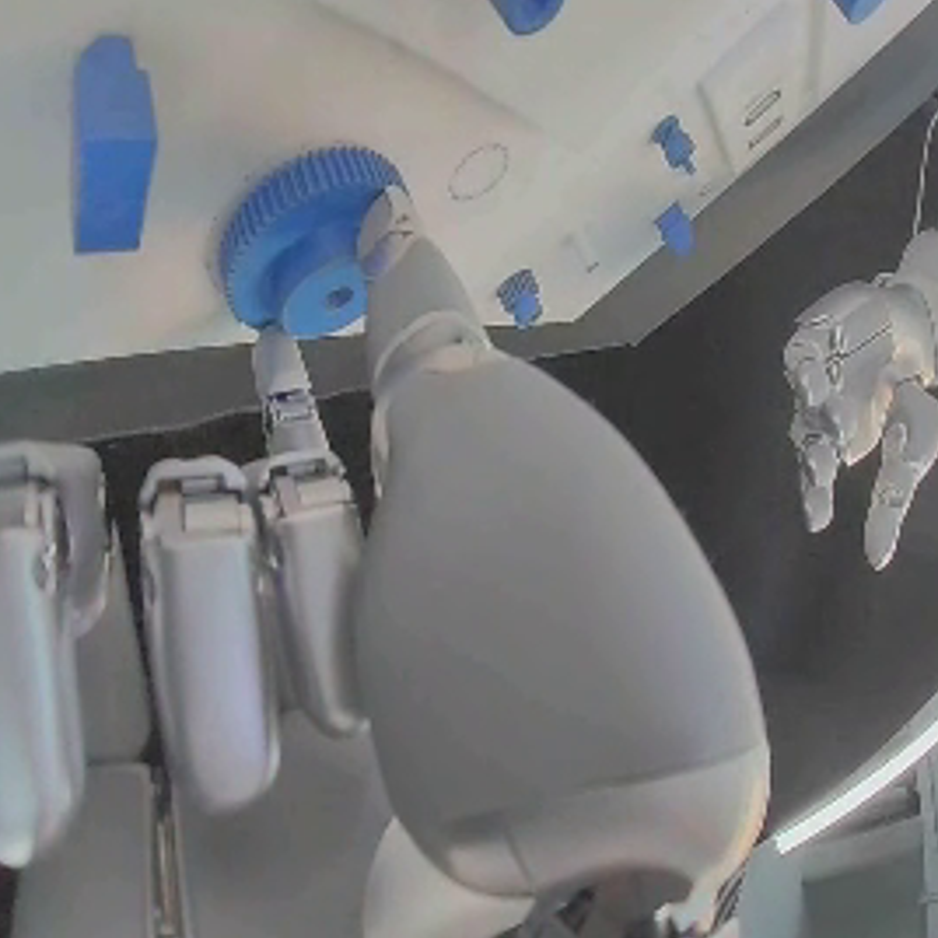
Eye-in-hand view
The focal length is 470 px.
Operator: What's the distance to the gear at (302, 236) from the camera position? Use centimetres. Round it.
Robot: 12 cm
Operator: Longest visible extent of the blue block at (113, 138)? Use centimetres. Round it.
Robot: 3 cm
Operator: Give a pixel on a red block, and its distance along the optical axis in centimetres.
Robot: not in this picture
